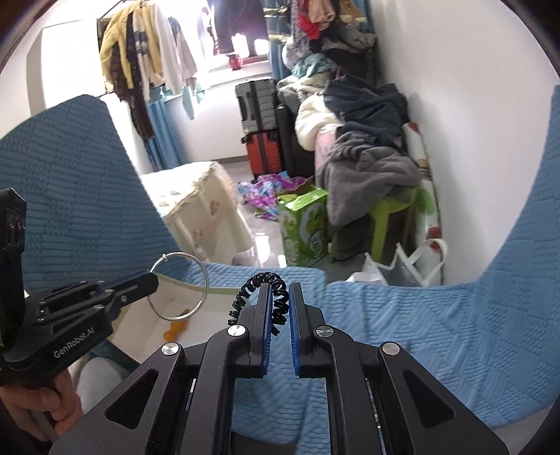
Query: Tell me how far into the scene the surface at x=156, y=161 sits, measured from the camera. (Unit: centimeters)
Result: Approximately 202.6 centimetres.
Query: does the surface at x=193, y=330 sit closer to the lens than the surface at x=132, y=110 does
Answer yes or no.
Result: Yes.
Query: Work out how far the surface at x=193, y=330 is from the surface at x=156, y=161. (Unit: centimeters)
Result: Approximately 224.8 centimetres.
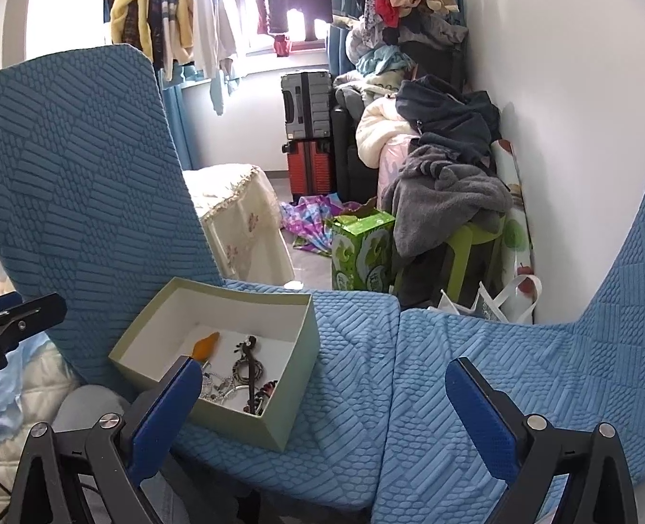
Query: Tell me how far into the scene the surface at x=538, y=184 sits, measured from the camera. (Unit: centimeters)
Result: Approximately 67.5 centimetres.
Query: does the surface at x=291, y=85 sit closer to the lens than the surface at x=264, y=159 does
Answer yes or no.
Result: Yes.
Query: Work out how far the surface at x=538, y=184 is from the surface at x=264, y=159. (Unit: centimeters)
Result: Approximately 205.3 centimetres.
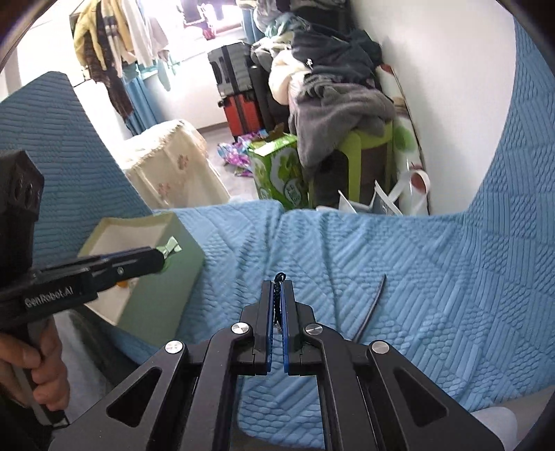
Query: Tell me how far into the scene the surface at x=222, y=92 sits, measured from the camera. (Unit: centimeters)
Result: Approximately 124.7 centimetres.
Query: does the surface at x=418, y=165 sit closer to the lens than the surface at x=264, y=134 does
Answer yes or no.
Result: Yes.
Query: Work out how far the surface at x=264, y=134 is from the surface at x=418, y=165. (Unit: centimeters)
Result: Approximately 108.7 centimetres.
